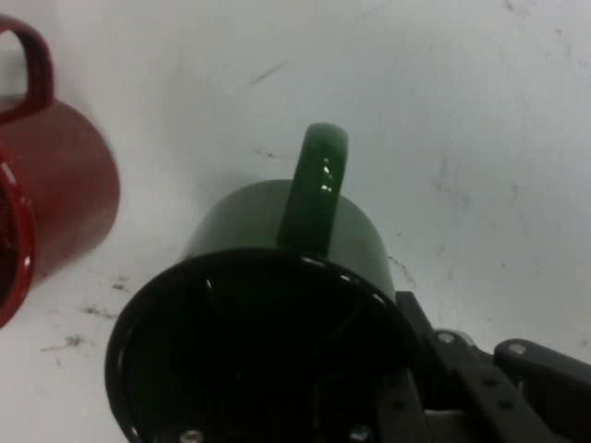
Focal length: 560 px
[request] Would you say the red mug at <46, 204> or pixel <521, 179> is farther from the camera?
[reply] pixel <521, 179>
[request] Pixel <473, 62> is how far from the camera, in millimeters? No need to be exact. Leave out the unit.
[reply] 256
[request] Is pixel <463, 34> nearer than 500 millimetres to the camera or not?
[reply] yes
[request] Does pixel <571, 117> lie beyond 160 millimetres of the camera?
[reply] yes
